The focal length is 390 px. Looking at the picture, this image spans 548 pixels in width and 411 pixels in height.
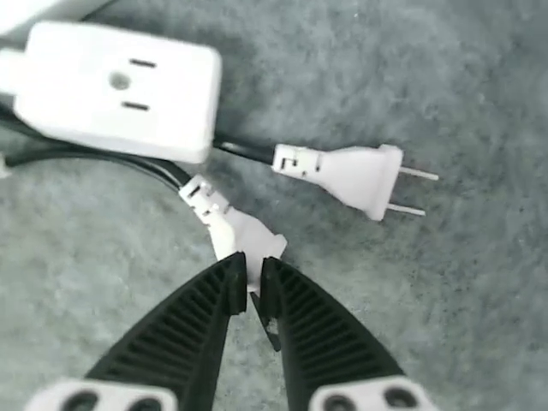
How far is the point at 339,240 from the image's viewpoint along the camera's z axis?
136 millimetres

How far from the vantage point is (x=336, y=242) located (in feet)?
0.448

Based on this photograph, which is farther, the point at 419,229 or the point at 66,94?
the point at 419,229

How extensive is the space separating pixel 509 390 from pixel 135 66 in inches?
7.16

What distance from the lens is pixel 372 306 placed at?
14.5 centimetres

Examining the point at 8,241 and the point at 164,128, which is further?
the point at 8,241

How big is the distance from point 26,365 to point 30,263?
4.4 centimetres

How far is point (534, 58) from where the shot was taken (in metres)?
0.121

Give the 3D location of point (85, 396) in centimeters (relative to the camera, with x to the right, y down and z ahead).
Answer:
(-3.6, 3.5, 7.1)

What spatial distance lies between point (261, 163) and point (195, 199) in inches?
0.96

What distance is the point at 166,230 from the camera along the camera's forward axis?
0.132m

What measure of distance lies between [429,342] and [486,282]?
3.2cm

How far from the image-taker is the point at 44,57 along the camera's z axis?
0.095 metres

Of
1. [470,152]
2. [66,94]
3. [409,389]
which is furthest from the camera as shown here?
[470,152]

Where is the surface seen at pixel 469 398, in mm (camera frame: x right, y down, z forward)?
(77, 79, 159)

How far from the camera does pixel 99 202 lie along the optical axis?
0.129 metres

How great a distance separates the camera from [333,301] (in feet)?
0.345

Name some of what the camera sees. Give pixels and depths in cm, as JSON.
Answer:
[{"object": "grey felt-like table cover", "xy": [479, 325], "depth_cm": 14.9}, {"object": "white rectangular outlet socket", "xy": [120, 91], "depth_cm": 9.8}, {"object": "small white two-prong plug", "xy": [233, 229], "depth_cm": 12.7}]
